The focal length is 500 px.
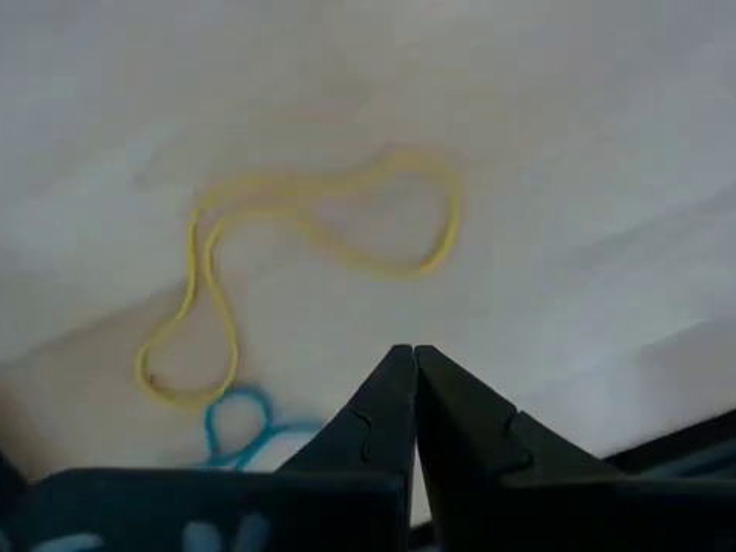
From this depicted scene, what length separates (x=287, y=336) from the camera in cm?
17.2

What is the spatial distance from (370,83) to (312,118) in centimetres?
2.0

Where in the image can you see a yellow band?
(335, 247)

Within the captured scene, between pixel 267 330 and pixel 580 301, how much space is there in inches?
4.29

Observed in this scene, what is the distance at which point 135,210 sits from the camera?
15.3cm

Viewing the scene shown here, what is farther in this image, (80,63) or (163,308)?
(163,308)

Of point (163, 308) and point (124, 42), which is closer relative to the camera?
point (124, 42)

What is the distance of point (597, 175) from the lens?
159mm

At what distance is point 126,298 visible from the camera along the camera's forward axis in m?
0.163

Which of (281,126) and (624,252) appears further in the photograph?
(624,252)

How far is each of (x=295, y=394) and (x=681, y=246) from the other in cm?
14.3

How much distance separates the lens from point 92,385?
0.173 m

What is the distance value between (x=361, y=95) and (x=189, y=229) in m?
0.067

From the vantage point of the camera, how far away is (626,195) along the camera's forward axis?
6.37 inches

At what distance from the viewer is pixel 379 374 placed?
88 mm

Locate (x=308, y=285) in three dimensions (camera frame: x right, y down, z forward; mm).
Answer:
(-20, 3, 166)

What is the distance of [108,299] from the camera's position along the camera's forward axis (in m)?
0.162

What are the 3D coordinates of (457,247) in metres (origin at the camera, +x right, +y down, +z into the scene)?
(0.029, -0.009, 0.164)
